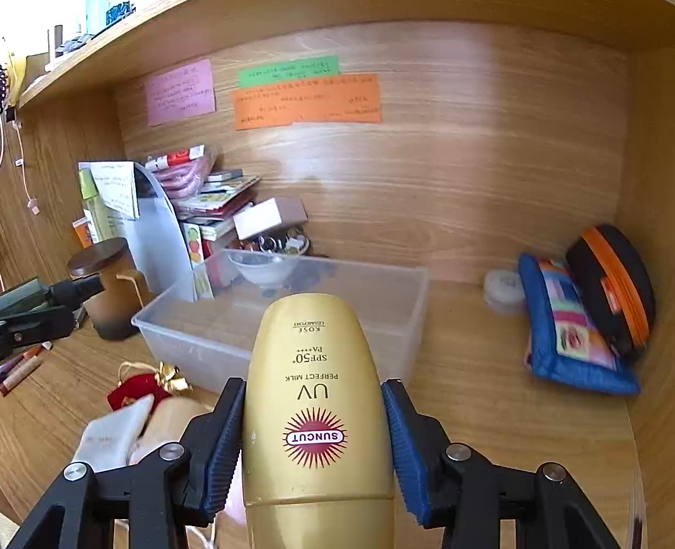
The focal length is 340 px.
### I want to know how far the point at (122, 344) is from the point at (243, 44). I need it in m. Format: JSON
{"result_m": 0.433}

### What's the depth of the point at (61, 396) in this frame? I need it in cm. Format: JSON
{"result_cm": 27.4}

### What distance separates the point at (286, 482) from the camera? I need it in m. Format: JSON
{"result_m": 0.078}

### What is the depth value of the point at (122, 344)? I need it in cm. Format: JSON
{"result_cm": 36.2}

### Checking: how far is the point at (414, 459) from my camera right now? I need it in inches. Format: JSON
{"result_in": 2.9}

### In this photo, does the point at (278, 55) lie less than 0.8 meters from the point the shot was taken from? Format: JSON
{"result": true}

